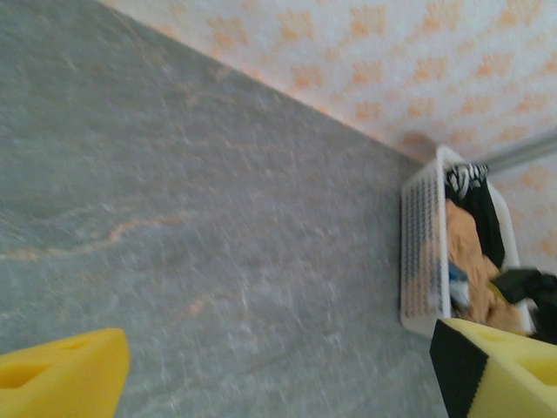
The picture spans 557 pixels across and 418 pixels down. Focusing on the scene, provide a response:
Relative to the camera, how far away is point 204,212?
1.342 ft

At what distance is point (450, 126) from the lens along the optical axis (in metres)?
0.660

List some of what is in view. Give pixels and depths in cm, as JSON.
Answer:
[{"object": "white basket", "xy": [422, 252], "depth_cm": 54.3}, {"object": "tabletop", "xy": [218, 218], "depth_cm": 41.7}]

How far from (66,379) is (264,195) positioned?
15.96 inches

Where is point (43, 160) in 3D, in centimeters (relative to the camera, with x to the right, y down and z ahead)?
(-22.0, -4.7, 32.3)

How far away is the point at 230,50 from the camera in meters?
0.493

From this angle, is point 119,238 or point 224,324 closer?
point 119,238

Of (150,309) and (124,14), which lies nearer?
(150,309)

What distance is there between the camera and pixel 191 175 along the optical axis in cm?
41.3

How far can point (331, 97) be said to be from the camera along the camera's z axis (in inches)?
23.07

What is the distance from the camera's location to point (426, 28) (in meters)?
0.458

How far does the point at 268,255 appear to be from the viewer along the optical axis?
44.5 cm

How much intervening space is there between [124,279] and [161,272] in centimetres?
3.8

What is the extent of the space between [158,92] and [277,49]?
185 mm

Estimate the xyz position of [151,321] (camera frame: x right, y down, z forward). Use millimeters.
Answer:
(-122, 111, 339)

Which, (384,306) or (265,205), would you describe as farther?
(384,306)

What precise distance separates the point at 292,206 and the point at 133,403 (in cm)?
30.2

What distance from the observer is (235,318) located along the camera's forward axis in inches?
15.43
